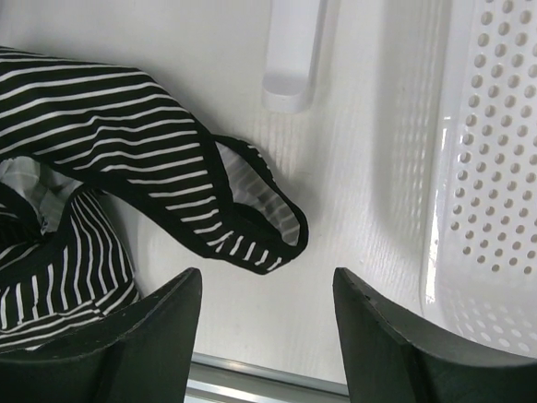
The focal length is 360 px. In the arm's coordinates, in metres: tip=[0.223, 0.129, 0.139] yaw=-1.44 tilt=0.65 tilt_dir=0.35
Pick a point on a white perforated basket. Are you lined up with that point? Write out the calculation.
White perforated basket: at (495, 277)
Where the gripper would land if lowered vertically: (294, 215)
Error right in the picture ≈ 0.148 m
Error up in the picture ≈ -0.043 m
Picture right, in the arm's axes = (cos(yaw), sin(yaw)) = (cos(-1.44), sin(-1.44)) = (0.130, -0.991)
Picture up, in the arm's axes = (-sin(yaw), cos(yaw)) = (0.991, 0.130)
Move = error right × picture right + error up × picture up = 0.148 × (0.130, -0.991) + (-0.043) × (0.991, 0.130) = (-0.023, -0.152) m
New position = tip + move = (0.223, 0.129) + (-0.023, -0.152) = (0.200, -0.023) m
Length of the move = √((-0.023)² + (-0.152)²) = 0.154 m
Lined up (within 0.02 m)? 0.154 ≥ 0.02, so no
